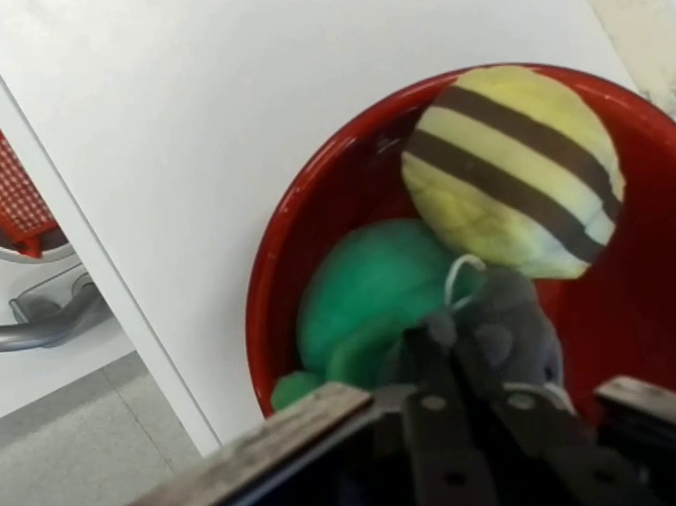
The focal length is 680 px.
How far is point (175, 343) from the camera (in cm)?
26.9
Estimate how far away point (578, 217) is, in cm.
17.0
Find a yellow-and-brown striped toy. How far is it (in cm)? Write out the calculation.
Pixel: (511, 171)
Edges: (480, 258), (556, 80)
Size in the image = √((556 − 480)² + (258 − 80)²) = 194 px
Physical size ≈ 4.9 cm
Depth = focal length × physical size / size in the image = 680 × 4.9 / 194 = 17.2 cm
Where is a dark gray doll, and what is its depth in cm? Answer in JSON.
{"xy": [524, 328], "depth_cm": 18.1}
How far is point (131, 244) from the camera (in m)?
0.26
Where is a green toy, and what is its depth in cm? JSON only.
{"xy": [372, 286], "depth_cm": 20.6}
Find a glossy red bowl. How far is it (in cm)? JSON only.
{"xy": [674, 314], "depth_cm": 23.3}
